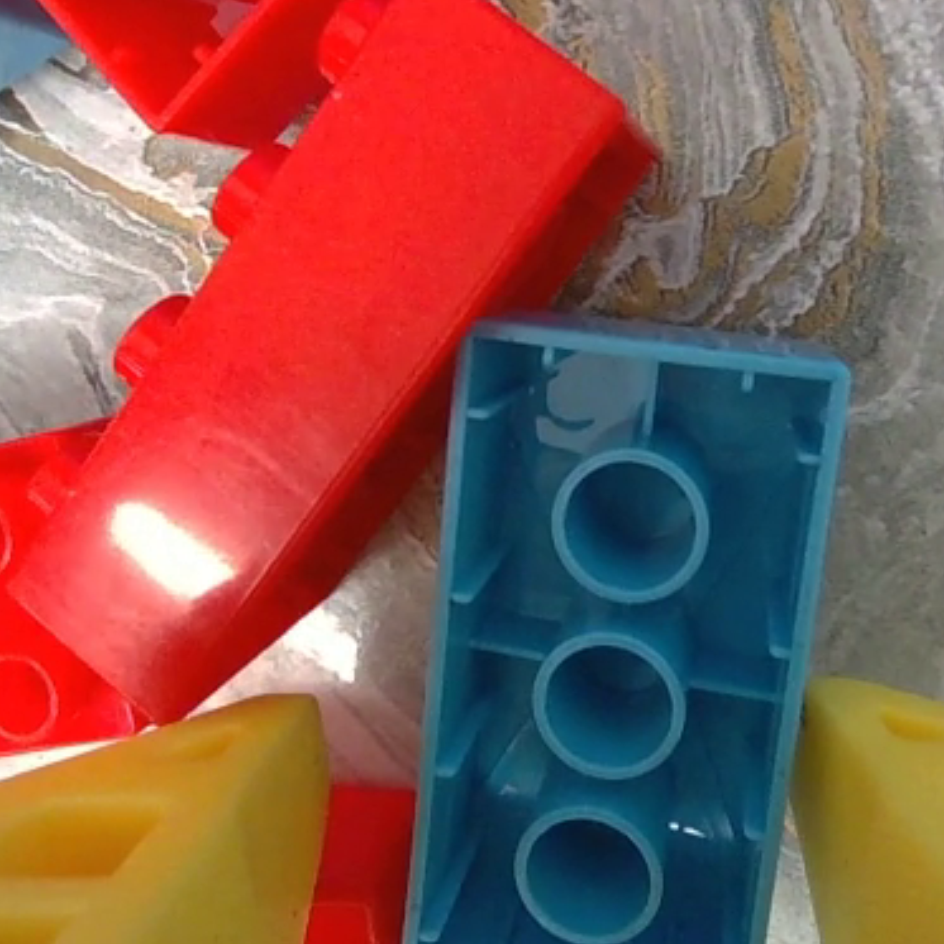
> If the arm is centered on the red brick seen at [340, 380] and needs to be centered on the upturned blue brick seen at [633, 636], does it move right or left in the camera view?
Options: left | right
right
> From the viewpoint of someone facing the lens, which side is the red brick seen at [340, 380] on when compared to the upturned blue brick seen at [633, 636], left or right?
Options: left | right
right
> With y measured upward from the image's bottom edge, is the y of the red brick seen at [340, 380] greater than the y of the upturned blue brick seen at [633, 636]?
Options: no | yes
yes
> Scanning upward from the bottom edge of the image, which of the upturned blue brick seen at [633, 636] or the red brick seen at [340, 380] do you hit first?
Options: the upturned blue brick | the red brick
the upturned blue brick
